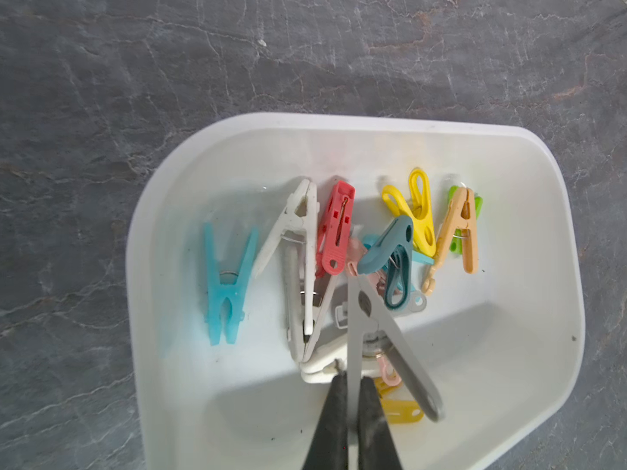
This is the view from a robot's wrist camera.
**Question:** is the point at (336, 415) nearer to camera compared to the point at (519, 13)
(Y/N)
**Answer:** Y

**Question:** So how far is the point at (437, 353) from the point at (251, 351)? (in inches) Digits only.
**Answer:** 5.2

**Question:** Which sits in front relative to the camera, the point at (325, 307) or the point at (556, 67)?
**Answer:** point at (325, 307)

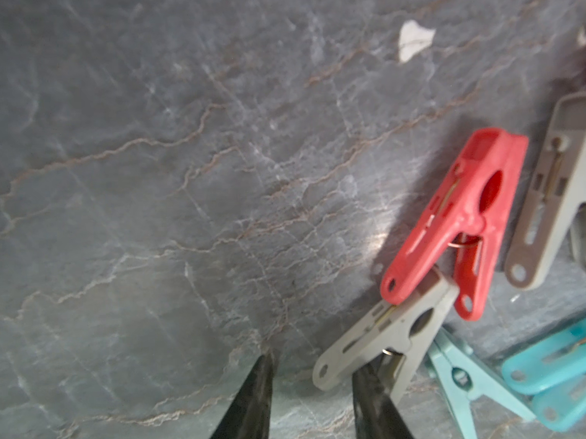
**Question:** So how far is the point at (402, 198) from the point at (472, 180)? (in inches) Digits only.
**Answer:** 0.8

